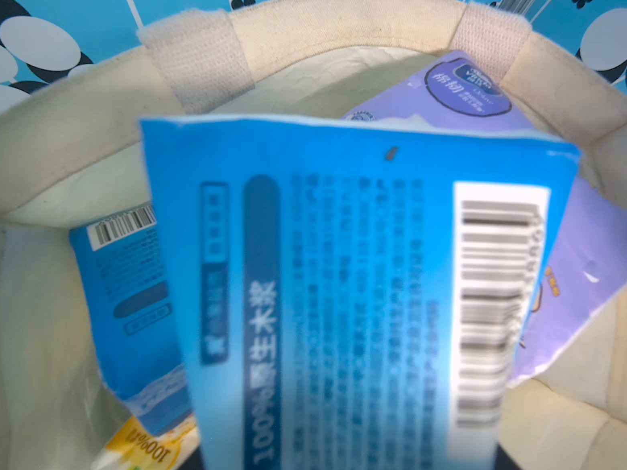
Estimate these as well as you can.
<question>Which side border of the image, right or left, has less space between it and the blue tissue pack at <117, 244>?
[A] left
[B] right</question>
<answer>[A] left</answer>
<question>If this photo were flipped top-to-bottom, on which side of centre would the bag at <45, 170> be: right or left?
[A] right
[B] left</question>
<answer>[B] left</answer>
